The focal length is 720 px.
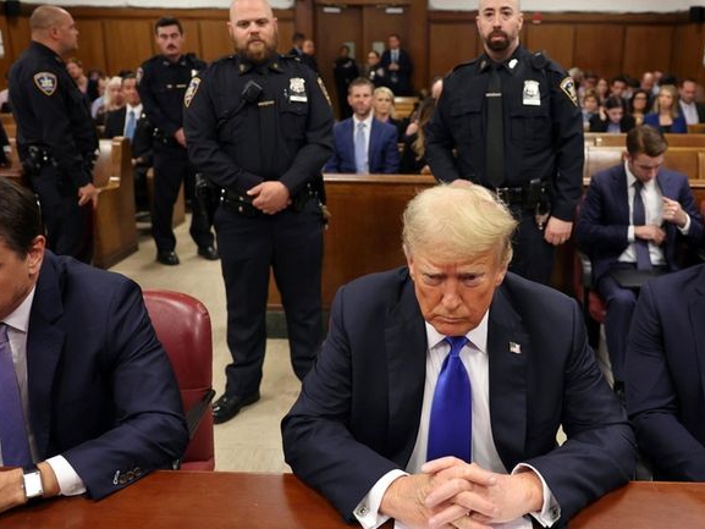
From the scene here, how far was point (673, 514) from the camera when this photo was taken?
45.5 inches

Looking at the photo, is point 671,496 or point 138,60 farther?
point 138,60

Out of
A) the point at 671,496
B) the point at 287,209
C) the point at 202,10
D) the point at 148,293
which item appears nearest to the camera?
the point at 671,496

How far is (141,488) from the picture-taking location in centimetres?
130

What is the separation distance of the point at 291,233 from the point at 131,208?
129 inches

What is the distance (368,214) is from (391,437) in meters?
2.50

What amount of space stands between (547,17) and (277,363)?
10975 mm

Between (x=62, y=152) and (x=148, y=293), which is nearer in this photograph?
(x=148, y=293)

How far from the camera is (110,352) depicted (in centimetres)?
154

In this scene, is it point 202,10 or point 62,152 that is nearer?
point 62,152

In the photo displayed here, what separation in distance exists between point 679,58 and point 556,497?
13310 millimetres

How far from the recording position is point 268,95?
293cm

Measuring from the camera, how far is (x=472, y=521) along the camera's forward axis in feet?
3.81

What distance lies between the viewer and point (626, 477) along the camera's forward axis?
1.29 meters

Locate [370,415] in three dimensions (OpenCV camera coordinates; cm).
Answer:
(4, 31, 147)

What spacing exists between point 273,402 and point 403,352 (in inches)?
78.2

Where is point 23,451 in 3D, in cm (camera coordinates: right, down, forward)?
(-70, 40, 155)

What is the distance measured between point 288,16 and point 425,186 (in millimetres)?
9758

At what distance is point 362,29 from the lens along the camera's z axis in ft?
42.3

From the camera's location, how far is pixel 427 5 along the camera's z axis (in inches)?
501

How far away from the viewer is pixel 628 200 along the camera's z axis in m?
3.36

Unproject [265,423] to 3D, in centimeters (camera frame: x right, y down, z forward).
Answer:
(-38, 69, 314)

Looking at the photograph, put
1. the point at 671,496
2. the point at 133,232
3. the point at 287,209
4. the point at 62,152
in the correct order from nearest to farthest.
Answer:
1. the point at 671,496
2. the point at 287,209
3. the point at 62,152
4. the point at 133,232
